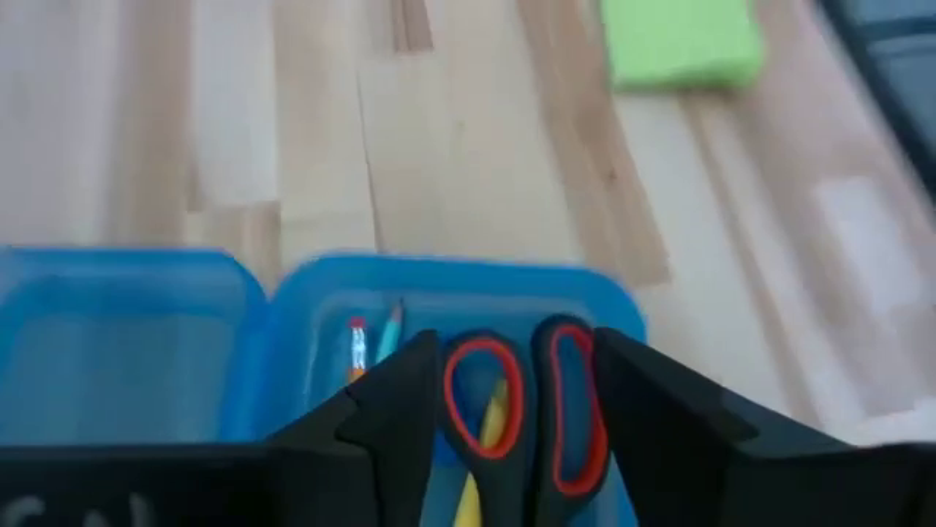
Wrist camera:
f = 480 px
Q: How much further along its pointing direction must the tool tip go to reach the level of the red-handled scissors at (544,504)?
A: About 1.4 in
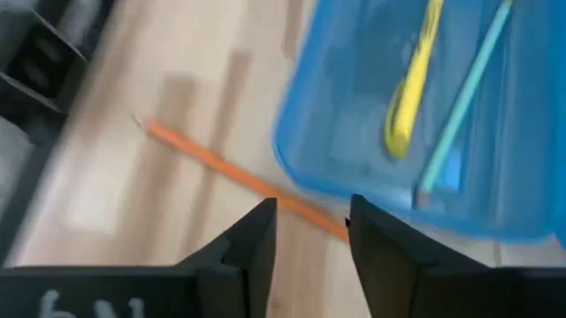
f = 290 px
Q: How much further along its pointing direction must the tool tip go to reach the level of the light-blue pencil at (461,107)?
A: About 3.4 in
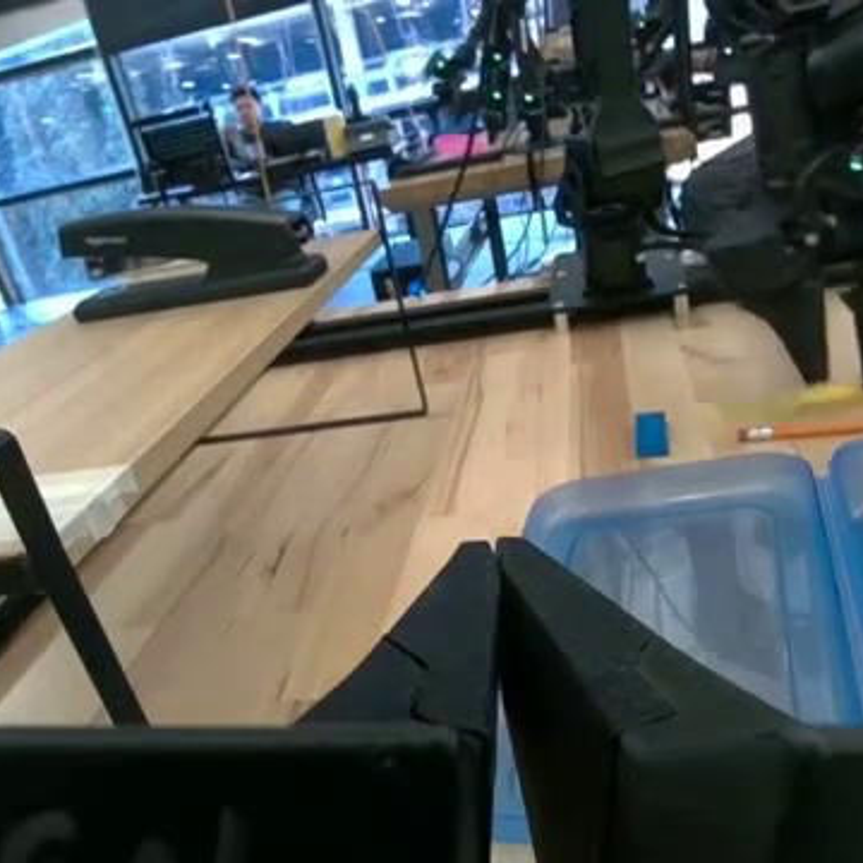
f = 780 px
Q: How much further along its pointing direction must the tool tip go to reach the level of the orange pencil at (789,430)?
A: About 13.8 in
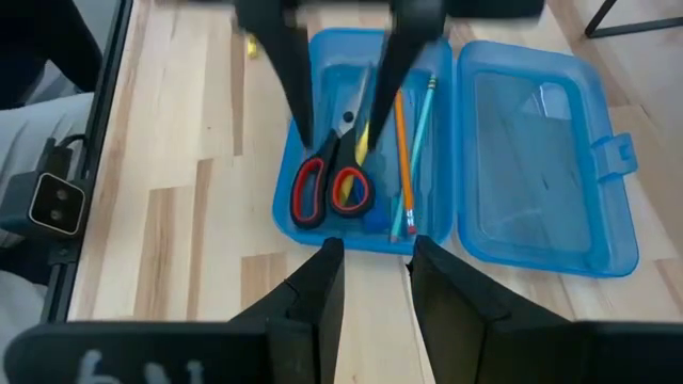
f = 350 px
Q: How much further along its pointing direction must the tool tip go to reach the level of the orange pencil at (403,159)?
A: About 8.2 in
